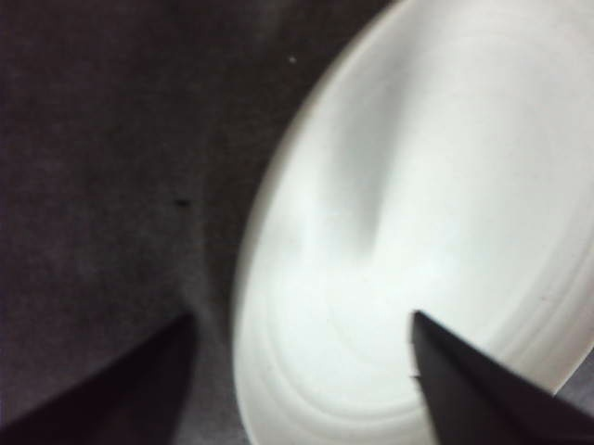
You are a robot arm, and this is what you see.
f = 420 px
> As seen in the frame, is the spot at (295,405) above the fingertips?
no
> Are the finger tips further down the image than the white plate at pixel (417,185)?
yes
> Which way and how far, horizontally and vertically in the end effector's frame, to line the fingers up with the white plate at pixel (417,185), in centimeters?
right 3.6 cm and up 3.4 cm
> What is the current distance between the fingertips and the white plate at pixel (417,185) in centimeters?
5.8 cm
